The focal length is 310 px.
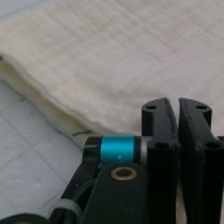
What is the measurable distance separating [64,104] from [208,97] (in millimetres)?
73

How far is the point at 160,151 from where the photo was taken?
0.251 feet

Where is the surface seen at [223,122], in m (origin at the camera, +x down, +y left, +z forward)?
(0.005, -0.052, 0.139)

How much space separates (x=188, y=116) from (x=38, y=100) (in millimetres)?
78

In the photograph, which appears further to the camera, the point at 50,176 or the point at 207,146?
the point at 50,176

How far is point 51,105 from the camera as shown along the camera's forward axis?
14.3 centimetres

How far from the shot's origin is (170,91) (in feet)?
0.514

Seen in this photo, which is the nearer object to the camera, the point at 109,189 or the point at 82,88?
the point at 109,189

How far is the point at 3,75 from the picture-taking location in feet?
0.502

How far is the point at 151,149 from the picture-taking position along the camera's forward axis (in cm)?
7.8

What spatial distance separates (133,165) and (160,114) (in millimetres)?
29

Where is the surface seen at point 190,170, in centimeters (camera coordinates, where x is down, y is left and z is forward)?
(1.6, -2.1, 8.1)

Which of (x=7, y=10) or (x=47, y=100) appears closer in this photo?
(x=47, y=100)

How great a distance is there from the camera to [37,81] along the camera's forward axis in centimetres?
14.7

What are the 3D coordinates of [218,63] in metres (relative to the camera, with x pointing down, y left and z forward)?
(-0.028, -0.062, 0.173)

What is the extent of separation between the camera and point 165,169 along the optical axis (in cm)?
7.7

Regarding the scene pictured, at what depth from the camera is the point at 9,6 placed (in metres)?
0.190

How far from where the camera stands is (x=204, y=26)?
192mm

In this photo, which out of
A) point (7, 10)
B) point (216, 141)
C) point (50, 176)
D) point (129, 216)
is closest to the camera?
point (129, 216)

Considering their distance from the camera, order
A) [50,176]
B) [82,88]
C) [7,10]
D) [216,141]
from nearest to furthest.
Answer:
1. [216,141]
2. [50,176]
3. [82,88]
4. [7,10]

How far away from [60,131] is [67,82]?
1.00 inches

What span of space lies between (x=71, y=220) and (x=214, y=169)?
1.41 inches
